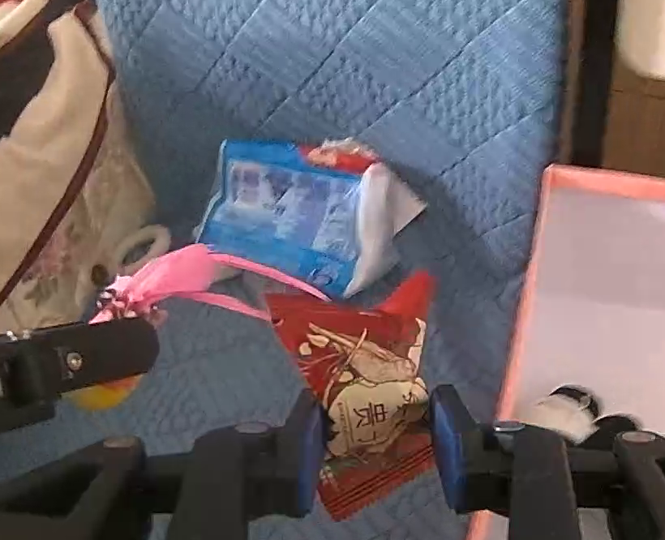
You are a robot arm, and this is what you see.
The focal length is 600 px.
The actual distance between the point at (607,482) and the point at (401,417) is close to 54 mm.
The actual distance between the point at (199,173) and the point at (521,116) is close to 287 mm.
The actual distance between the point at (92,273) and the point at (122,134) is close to 120 mm.
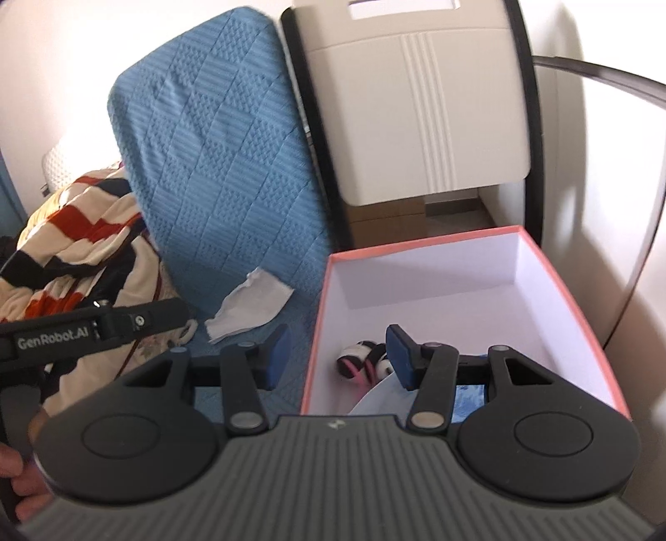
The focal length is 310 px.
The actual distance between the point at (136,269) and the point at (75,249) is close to 211 mm.
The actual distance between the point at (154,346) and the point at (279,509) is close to 574 mm.
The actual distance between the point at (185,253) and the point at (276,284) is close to 201 mm.
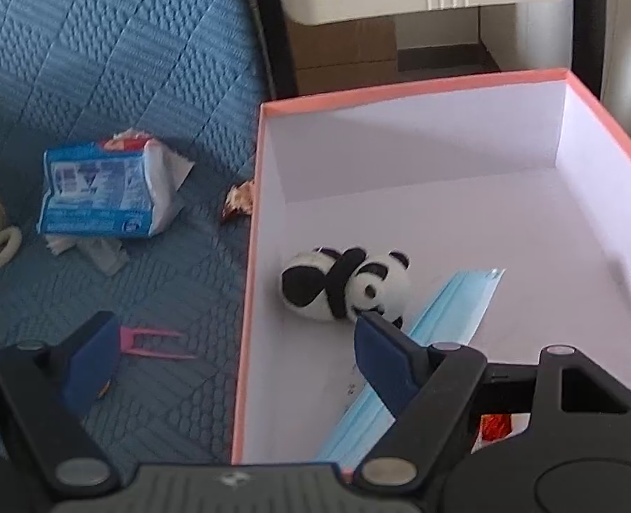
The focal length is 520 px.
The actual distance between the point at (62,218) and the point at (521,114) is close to 469 mm.
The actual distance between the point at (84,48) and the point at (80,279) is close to 241 mm.
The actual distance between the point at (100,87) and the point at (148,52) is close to 63 mm.
